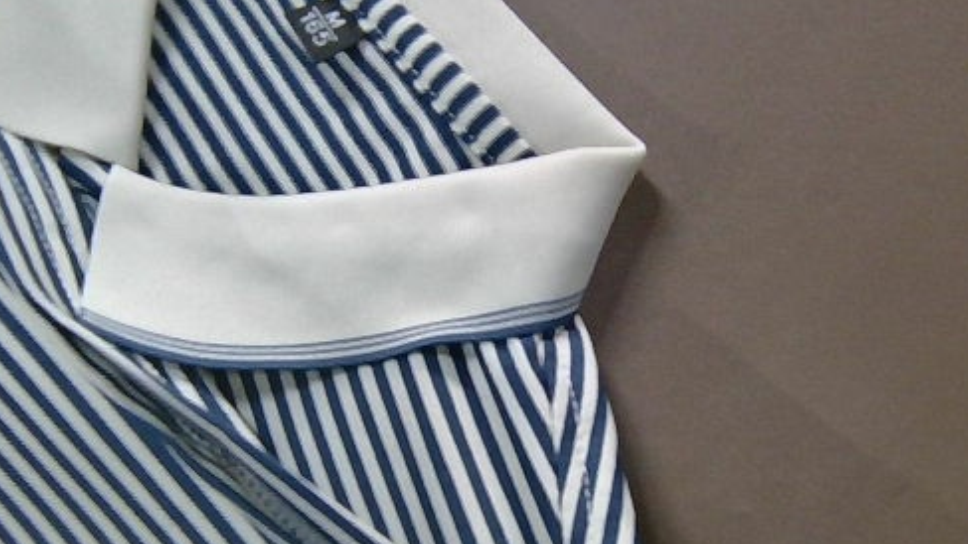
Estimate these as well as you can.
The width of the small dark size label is 14 mm.
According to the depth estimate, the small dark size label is 223 mm from the camera.
